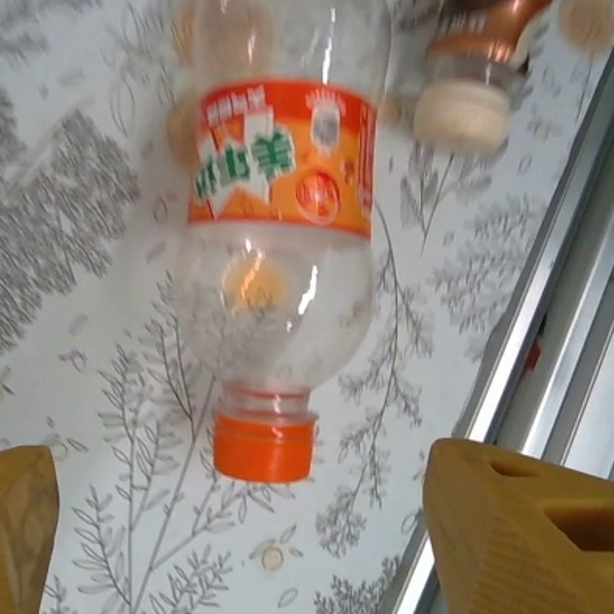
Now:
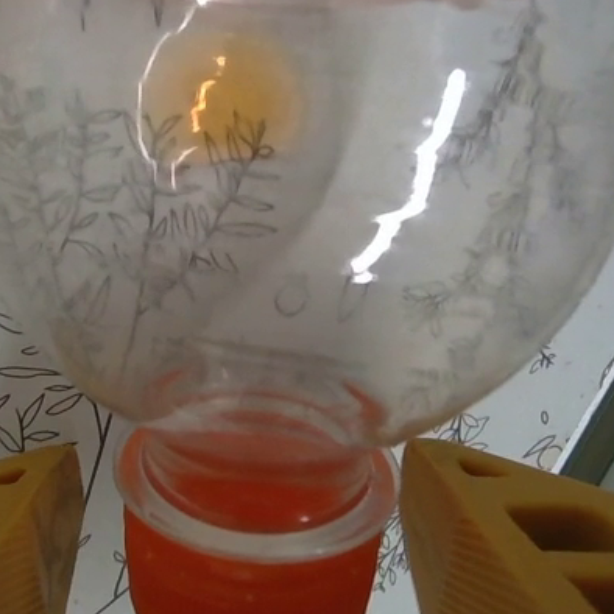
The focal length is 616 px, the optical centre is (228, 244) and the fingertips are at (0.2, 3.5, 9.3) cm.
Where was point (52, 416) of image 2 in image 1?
[171, 425]
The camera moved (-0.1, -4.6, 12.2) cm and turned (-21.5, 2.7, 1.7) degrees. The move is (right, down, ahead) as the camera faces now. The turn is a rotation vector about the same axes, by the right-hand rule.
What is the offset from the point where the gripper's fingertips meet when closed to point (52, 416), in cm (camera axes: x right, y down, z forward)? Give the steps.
Match in image 1: (171, 425)
Lens distortion: small
With the camera's turn undone = (171, 425) rotated by (21.5, -2.7, -1.7) degrees = (146, 191)
Shift in y = 191 - 416 = -225 px
Pixels from centre = 191 - 244 = -53 px
Depth = (focal length × move down - pixels from centre × move ahead) / shift = (616 × (-4.6) - (-53) × 12.2) / (-225) = (-2833.6 - (-646.6)) / (-225) = -2187 / (-225) = 9.7 cm
Right of the camera = (x - centre x) × depth / focal length = (52 - 228) × 9.7 / 616 = -2.8 cm
Down from the camera = (y - centre y) × depth / focal length = (416 - 244) × 9.7 / 616 = 2.7 cm
Offset = (right, down, depth) - fingertips = (-2.8, 2.7, 9.7) - (0.2, 3.5, 9.3) = (-3.0, -0.8, 0.4) cm
Between the fingers? maybe
